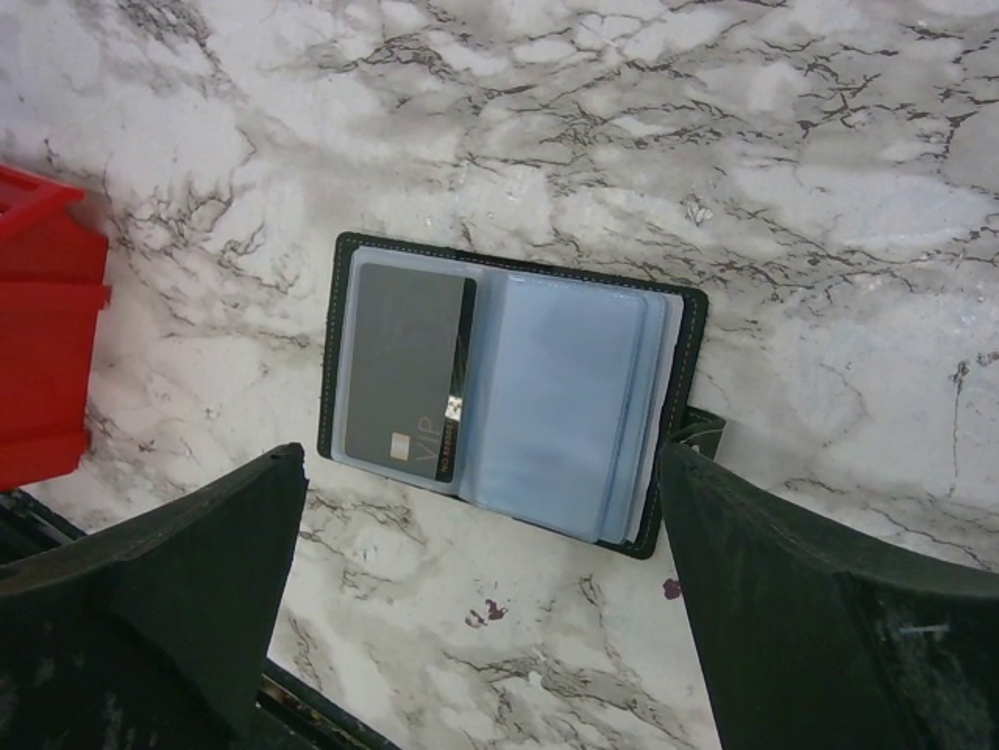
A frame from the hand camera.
hand lateral shift for the card holder at pixel (533,378)	17 mm right
sensor-to-grey credit card at pixel (414,313) distance	253 mm
the grey credit card at pixel (414,313) lateral displacement relative to the gripper	31 mm left
